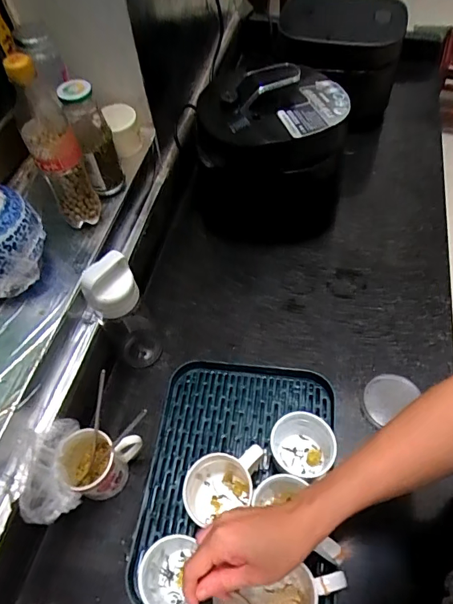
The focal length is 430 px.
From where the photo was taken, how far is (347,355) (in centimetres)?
69.4

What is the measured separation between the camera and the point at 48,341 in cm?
56.0

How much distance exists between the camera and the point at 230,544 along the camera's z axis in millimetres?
351

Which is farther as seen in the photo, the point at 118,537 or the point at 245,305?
the point at 245,305

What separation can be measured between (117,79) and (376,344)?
599 mm

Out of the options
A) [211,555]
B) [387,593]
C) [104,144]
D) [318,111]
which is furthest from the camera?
[318,111]

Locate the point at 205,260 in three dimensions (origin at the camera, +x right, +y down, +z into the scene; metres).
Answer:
(-0.040, -0.077, 0.803)

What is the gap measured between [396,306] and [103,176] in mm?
524

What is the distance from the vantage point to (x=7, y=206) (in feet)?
1.747

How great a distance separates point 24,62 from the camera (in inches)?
18.32

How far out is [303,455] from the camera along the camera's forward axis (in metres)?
0.585

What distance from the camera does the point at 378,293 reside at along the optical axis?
751 millimetres

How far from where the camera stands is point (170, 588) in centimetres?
51.1

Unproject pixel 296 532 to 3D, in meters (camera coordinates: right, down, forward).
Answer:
(0.058, 0.189, 0.353)

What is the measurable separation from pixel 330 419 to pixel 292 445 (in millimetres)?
72

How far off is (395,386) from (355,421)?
0.078m

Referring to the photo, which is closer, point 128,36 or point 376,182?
point 128,36

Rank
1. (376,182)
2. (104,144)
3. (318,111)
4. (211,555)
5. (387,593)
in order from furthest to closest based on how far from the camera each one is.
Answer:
(376,182) > (318,111) > (104,144) > (387,593) > (211,555)

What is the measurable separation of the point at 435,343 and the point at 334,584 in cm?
39.6

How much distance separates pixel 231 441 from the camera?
62.1cm

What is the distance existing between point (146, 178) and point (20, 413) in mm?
451

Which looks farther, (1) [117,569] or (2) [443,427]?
(1) [117,569]

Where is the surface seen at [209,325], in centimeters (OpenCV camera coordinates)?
(-3.0, 4.0, 74.3)
